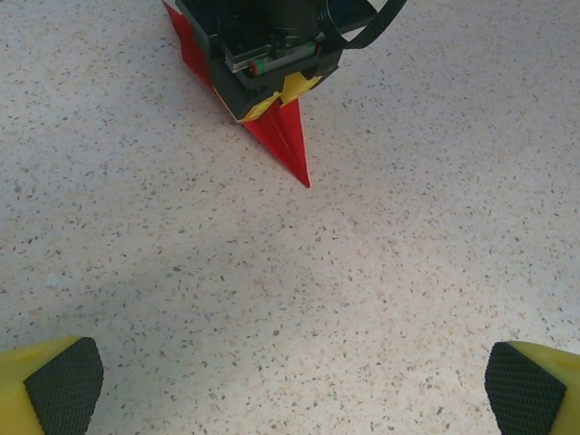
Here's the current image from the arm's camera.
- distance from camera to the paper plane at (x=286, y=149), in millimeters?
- The camera is 306 mm from the paper plane at (x=286, y=149).
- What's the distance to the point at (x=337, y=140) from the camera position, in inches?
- Around 12.9 in.
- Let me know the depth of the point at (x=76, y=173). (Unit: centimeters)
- Estimated at 27.5 cm.
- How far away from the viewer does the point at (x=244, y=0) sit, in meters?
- 0.210 m or so.
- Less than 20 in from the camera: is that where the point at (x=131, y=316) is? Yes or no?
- yes
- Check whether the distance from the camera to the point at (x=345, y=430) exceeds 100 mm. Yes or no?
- yes
